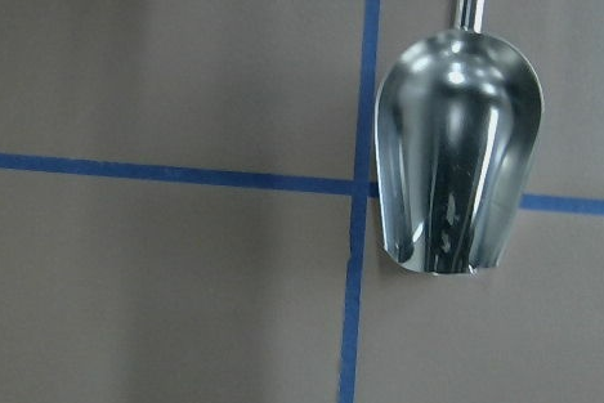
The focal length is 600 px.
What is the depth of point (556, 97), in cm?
38.8
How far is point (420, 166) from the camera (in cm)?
35.8
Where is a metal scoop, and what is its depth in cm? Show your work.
Location: (459, 151)
Edge pixels: (398, 58), (540, 89)
Apparent size = sqrt((540 - 398)^2 + (89 - 58)^2) = 145 px
True size ≈ 8.4 cm
Depth = focal length * true size / apparent size = 600 * 8.4 / 145 = 34.8 cm
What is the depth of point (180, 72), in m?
0.40
